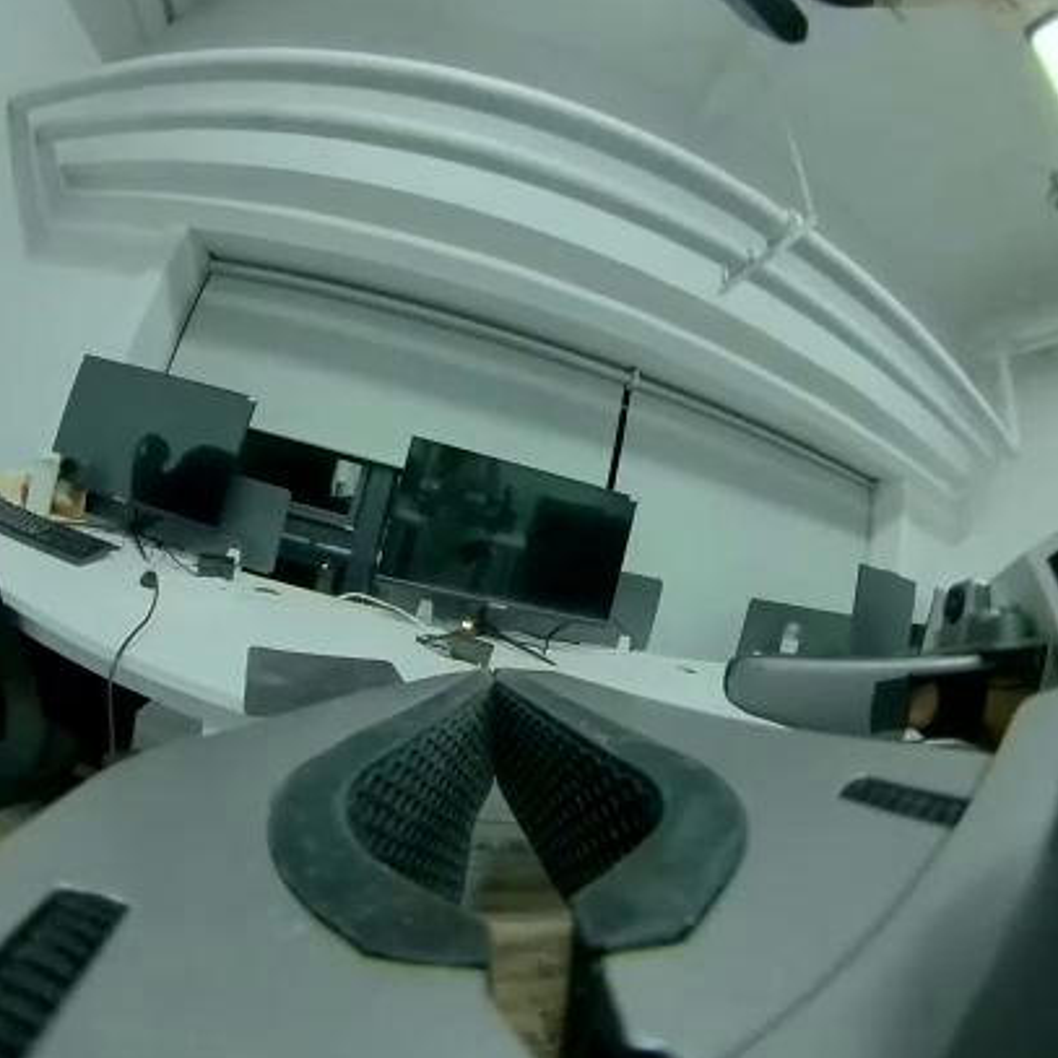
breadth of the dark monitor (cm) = 33.3
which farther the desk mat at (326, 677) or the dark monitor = dark monitor
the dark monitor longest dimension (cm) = 60.7
